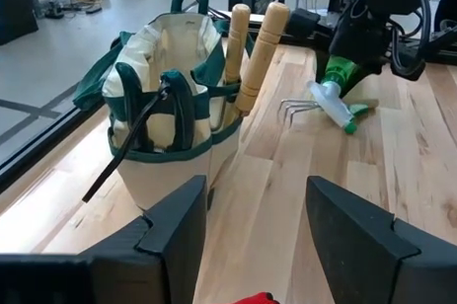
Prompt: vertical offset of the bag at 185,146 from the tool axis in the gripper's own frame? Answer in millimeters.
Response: 33 mm down.

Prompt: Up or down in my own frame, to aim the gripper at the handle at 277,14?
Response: Up.

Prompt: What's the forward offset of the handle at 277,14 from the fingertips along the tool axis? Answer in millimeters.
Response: 166 mm.

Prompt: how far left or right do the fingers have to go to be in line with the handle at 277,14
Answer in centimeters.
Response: 2.7 cm to the right.

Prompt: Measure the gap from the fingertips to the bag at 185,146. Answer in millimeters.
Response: 144 mm.

